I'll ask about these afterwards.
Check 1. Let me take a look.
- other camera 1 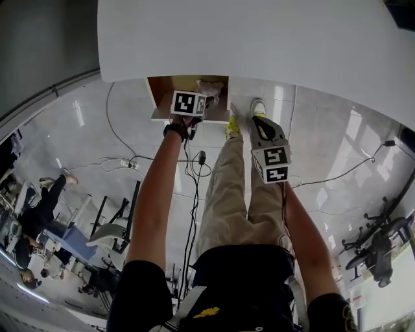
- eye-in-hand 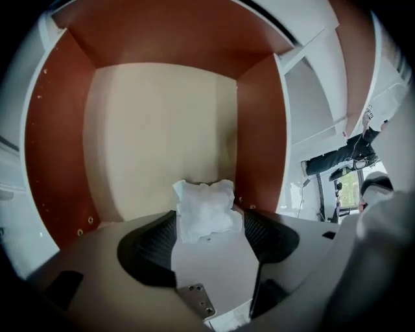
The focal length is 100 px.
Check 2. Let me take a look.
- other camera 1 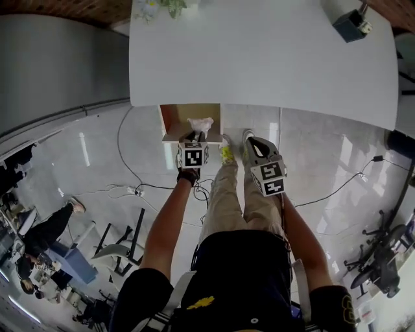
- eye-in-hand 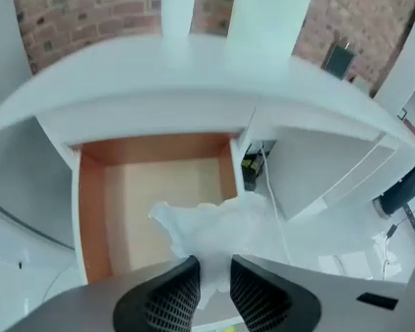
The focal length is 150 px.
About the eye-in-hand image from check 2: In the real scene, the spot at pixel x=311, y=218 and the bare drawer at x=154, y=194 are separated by 979 mm, point to point.
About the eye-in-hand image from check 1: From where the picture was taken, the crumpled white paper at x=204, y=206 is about 112 mm away.
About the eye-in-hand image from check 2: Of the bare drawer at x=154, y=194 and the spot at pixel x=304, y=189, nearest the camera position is the bare drawer at x=154, y=194.
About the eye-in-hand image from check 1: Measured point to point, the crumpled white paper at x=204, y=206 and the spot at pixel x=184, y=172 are 68 mm apart.
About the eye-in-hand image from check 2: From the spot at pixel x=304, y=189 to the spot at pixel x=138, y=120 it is 834 mm.
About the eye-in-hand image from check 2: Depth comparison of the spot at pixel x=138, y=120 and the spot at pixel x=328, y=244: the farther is the spot at pixel x=328, y=244.
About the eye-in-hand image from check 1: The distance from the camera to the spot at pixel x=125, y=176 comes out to 130 mm.
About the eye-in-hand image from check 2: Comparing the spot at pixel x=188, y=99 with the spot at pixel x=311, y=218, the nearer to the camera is the spot at pixel x=188, y=99.
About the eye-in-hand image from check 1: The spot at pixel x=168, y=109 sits 139 mm from the camera.
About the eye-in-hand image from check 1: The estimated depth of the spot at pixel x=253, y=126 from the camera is 140 mm.
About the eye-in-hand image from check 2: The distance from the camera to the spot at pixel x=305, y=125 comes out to 251 mm.
